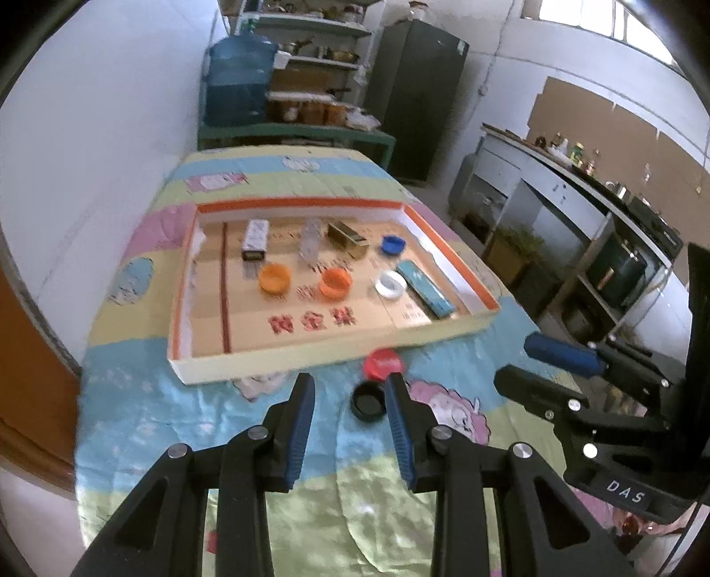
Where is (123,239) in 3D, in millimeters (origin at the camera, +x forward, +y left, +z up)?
(246, 290, 90)

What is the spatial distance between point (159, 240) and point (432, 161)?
2472 millimetres

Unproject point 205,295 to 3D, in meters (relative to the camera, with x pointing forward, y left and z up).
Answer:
(0.223, 0.133, 0.013)

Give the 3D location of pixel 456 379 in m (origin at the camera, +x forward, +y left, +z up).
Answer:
(0.223, -0.092, -0.061)

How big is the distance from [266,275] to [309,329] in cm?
6.7

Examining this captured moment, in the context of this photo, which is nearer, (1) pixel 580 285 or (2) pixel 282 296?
(2) pixel 282 296

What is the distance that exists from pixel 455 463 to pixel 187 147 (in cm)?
88.5

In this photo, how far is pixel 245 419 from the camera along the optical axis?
16.3 centimetres

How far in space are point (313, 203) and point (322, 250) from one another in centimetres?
8.7

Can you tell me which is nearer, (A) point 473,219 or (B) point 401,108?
(A) point 473,219

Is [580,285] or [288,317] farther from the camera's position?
[580,285]

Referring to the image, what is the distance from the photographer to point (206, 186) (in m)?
0.394

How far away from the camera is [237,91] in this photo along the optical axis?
2.306 ft

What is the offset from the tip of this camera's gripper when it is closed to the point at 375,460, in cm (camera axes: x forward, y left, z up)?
(3.3, -1.6, -6.6)

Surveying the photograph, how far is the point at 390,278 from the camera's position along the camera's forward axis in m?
0.280

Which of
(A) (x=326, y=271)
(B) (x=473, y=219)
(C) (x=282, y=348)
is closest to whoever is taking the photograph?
(C) (x=282, y=348)

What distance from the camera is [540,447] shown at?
0.603 feet

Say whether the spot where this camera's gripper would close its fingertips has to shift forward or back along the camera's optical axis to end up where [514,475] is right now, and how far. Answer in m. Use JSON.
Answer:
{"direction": "back", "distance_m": 0.075}

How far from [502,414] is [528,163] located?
1.332 metres

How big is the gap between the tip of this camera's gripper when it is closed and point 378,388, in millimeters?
69

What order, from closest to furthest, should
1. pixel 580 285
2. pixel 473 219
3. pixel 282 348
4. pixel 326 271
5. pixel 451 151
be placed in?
pixel 282 348 < pixel 326 271 < pixel 580 285 < pixel 473 219 < pixel 451 151

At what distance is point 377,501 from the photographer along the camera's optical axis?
14.4 cm

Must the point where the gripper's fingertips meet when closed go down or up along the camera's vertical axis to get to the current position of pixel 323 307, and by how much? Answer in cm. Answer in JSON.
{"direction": "up", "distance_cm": 3.7}

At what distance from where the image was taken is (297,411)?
0.093 metres

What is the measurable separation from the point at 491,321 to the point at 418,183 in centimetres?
236.7

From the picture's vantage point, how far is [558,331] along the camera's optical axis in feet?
3.394

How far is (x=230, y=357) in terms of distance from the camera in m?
0.161
